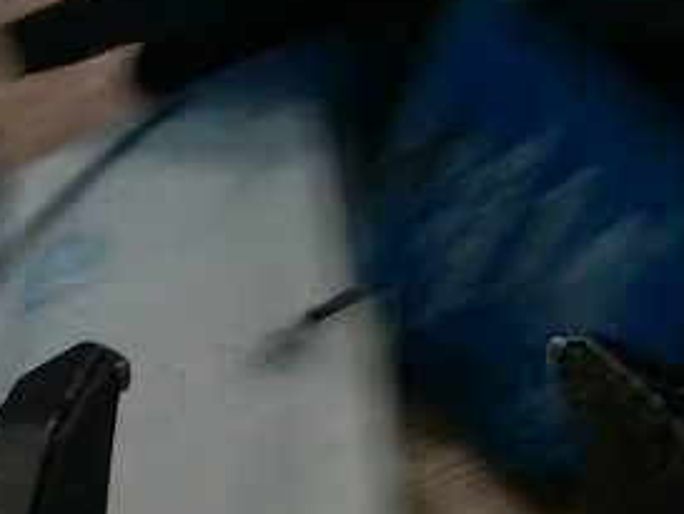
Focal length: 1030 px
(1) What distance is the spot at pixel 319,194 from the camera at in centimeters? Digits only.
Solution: 22.4
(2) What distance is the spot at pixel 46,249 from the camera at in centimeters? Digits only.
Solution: 26.2
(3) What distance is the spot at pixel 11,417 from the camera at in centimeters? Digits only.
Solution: 8.7
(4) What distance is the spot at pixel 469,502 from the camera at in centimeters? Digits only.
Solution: 17.6
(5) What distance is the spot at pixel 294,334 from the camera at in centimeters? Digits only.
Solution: 19.6
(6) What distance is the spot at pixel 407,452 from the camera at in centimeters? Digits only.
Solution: 18.7
